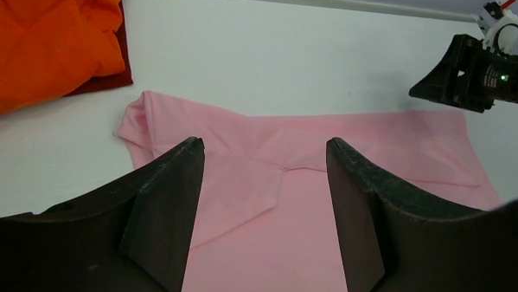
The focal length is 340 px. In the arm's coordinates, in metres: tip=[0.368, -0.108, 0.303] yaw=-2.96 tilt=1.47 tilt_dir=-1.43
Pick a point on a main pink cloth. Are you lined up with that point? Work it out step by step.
Main pink cloth: pixel (265, 251)
Where the gripper would land if it went straight down: (188, 250)
Gap right in the picture ≈ 0.091 m
Gap up in the picture ≈ 0.004 m
Picture right, in the arm's axes = (cos(yaw), sin(yaw)) = (cos(-2.96), sin(-2.96)) = (-0.984, -0.181)
Picture up, in the arm's axes = (-sin(yaw), cos(yaw)) = (0.181, -0.984)
Move = gap right · picture right + gap up · picture up = 0.091 · (-0.984, -0.181) + 0.004 · (0.181, -0.984) = (-0.089, -0.020) m
Goal = tip + move = (0.368, -0.108) + (-0.089, -0.020) = (0.279, -0.128) m
Distance to move = √((-0.089)² + (-0.020)²) = 0.091 m
Lined up (within 0.02 m)? 0.091 ≥ 0.02, so no
